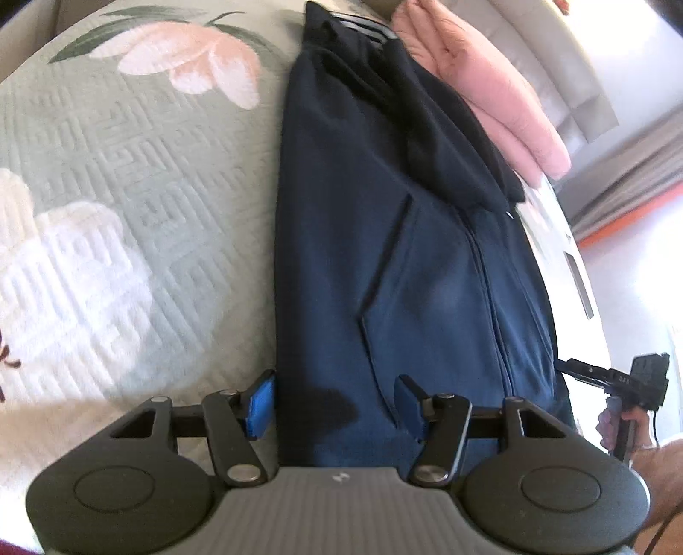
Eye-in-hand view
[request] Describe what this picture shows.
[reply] A dark navy garment lies on a bed with a pale floral bedspread and a pink blanket, with a gripper in the foreground and a hand holding another device at the right.
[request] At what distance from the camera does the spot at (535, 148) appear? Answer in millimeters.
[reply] 680
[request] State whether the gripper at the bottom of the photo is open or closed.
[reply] The gripper is open.
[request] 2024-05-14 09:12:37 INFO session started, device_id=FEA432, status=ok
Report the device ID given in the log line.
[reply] The device ID is FEA432.
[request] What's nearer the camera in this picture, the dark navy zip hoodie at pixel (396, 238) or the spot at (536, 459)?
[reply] spot at (536, 459)
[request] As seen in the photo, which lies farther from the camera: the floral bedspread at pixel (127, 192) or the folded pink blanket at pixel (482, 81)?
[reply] folded pink blanket
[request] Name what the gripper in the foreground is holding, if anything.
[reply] Nothing is being held.
